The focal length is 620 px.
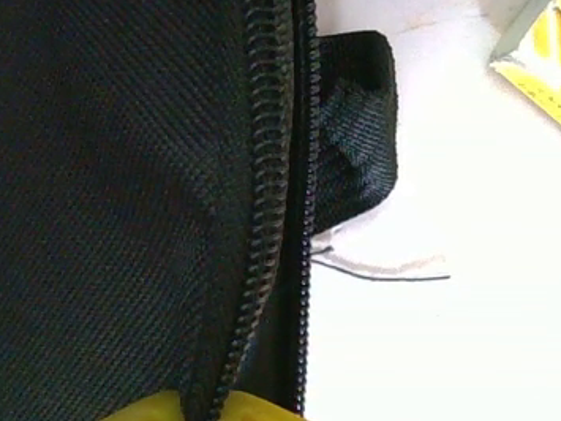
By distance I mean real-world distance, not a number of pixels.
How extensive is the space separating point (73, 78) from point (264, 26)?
0.052m

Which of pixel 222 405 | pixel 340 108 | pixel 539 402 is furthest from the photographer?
pixel 539 402

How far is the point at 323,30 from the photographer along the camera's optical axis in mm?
148

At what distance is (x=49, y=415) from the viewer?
124mm

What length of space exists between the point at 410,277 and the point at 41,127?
0.099m

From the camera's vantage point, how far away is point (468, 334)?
0.567 feet

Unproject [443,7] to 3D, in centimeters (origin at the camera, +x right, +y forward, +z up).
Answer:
(3.8, 15.1, 4.8)

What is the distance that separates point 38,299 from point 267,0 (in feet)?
0.257

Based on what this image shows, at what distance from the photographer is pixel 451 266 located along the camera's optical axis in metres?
0.167

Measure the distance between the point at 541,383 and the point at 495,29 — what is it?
95 millimetres

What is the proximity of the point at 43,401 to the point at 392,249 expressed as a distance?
0.092 meters

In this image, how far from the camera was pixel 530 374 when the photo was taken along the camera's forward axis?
17.8 centimetres

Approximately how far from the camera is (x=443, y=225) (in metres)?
0.164

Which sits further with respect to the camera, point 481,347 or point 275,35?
point 481,347

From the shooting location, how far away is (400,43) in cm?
15.1

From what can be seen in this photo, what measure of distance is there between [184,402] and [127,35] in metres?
0.069

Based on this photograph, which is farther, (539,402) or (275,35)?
(539,402)

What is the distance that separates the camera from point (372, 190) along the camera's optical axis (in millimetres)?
153

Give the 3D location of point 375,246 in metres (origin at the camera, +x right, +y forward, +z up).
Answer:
(0.023, 0.163, -0.009)

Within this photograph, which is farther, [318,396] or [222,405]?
[318,396]

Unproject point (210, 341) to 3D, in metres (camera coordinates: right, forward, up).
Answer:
(-0.010, 0.086, -0.018)

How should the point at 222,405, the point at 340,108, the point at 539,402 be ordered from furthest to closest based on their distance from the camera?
the point at 539,402, the point at 340,108, the point at 222,405

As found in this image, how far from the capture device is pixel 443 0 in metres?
0.150
